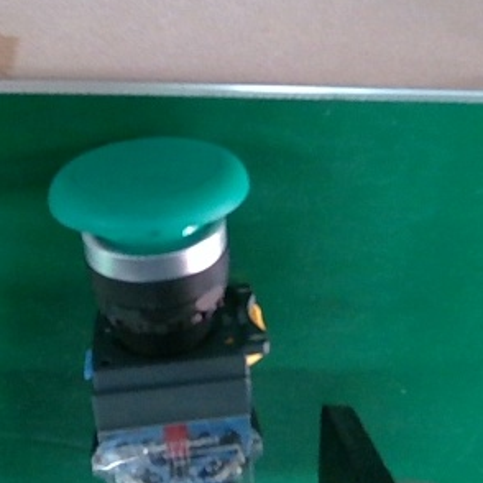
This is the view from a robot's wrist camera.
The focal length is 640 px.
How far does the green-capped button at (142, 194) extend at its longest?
around 4.0 cm
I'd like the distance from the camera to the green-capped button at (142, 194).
around 12.6 cm
